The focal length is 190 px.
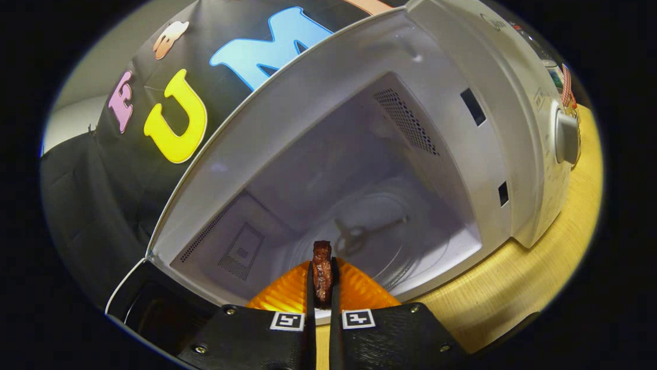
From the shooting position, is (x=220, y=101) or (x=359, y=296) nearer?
(x=359, y=296)

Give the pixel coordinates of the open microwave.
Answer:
(470, 141)

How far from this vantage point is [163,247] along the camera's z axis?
0.116m

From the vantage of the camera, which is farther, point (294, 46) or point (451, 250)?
point (294, 46)

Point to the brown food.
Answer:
[322, 268]

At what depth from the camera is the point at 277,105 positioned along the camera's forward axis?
7.5cm

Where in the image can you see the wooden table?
(529, 276)

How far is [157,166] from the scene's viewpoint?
48.8 centimetres

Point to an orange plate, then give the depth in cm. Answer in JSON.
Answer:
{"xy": [288, 294], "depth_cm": 8.5}

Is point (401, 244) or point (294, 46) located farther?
point (294, 46)

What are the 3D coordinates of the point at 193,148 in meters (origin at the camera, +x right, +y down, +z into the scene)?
(-0.419, -0.132, 0.484)

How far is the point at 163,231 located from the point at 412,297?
24.1 centimetres

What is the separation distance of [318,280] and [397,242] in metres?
0.125

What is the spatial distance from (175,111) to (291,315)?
0.698 meters

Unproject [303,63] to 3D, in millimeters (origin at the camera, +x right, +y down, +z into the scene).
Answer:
(-10, -58, 65)

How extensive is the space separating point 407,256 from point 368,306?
0.115 m

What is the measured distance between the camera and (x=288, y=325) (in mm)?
54

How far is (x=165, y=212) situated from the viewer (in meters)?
0.103

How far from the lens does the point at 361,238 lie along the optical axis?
232mm

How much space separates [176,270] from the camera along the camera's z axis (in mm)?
131

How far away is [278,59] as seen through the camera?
39.8 cm
